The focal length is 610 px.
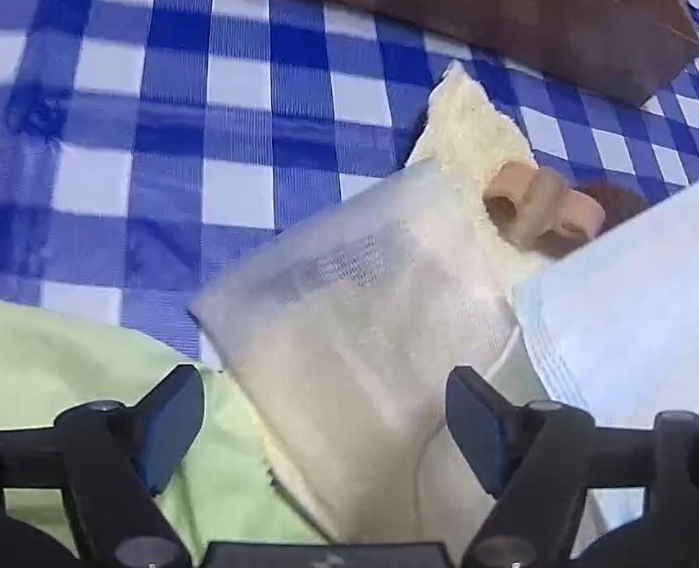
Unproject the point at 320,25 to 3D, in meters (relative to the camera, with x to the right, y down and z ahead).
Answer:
(-0.013, -0.124, 0.277)

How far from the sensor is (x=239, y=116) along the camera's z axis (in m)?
0.241

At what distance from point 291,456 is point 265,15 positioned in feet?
0.651

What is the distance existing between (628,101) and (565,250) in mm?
162

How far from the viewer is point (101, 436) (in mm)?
89

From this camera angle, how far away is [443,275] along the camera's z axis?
186 millimetres

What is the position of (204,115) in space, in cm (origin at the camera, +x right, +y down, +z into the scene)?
(-5.9, -6.7, 23.6)

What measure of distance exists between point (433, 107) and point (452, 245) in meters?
0.100

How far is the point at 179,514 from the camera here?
6.82 inches

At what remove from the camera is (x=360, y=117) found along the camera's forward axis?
10.38 inches

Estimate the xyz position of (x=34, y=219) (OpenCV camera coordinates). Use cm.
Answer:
(-11.1, -2.1, 19.5)

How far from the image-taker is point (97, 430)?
0.090 metres

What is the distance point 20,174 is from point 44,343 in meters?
0.069

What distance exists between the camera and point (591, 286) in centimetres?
20.5

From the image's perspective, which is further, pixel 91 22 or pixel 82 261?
pixel 91 22

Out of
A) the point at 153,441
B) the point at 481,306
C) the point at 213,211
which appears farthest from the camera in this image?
the point at 213,211

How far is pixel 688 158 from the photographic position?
36.1 cm

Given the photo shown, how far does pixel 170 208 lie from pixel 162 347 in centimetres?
5.5

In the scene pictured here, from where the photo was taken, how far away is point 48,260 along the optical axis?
0.632 ft

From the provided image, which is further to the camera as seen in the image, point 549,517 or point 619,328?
point 619,328

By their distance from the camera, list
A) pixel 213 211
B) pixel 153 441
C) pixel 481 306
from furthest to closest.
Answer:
1. pixel 213 211
2. pixel 481 306
3. pixel 153 441

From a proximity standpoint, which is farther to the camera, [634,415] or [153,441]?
[634,415]

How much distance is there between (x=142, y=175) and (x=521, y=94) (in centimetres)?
20.5
